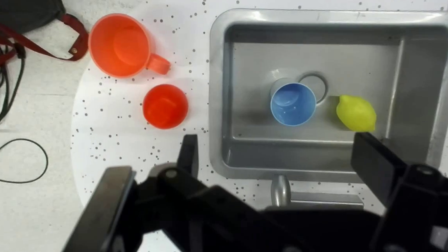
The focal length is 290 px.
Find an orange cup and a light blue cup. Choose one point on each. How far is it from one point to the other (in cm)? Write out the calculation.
Orange cup: pixel (164, 101), depth ≈ 28.5 cm
Light blue cup: pixel (293, 100), depth ≈ 31.7 cm
Offset across the image ≈ 13.5 cm
Depth offset = 31.7 - 28.5 = 3.2 cm
Total distance = √(offset across the image² + depth offset²) = √(13.5² + 3.2²) = 13.9 cm
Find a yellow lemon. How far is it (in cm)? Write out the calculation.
Position in the image: (355, 112)
Opposite edges: (353, 130), (358, 97)
Span in pixels = √((358 - 353)² + (130 - 97)²) = 33 px
Actual span ≈ 4.1 cm
Depth = focal length × actual span / span in pixels = 290 × 4.1 / 33 = 36.0 cm
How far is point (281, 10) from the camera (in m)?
0.287
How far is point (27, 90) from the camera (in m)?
0.901
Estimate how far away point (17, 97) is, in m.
0.909
